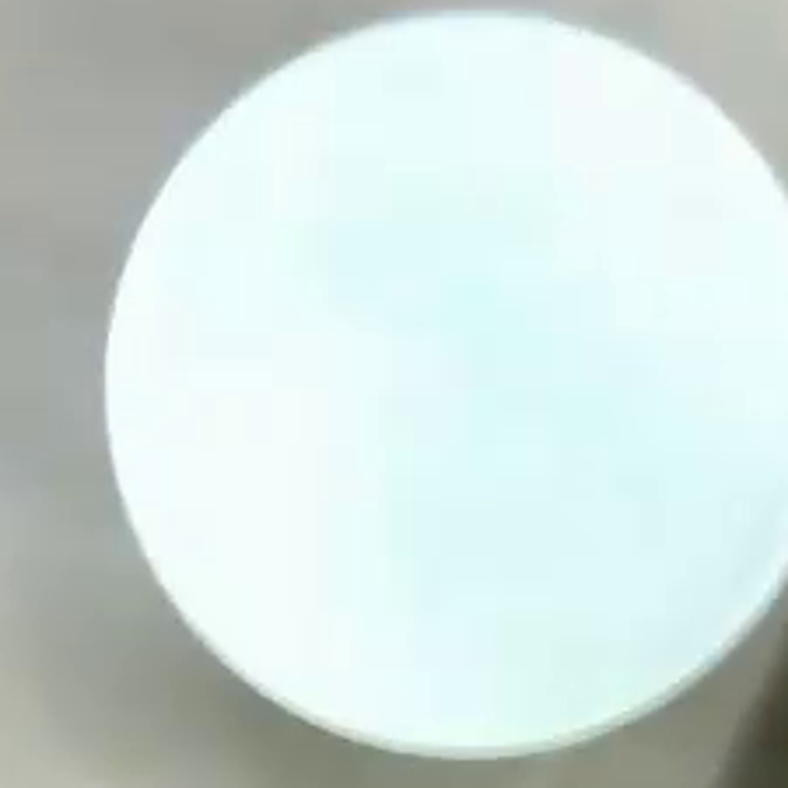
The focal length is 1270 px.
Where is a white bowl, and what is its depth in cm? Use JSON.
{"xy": [474, 379], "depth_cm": 19.4}
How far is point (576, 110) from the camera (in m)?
0.18
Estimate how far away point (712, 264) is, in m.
0.19
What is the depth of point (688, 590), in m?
0.20
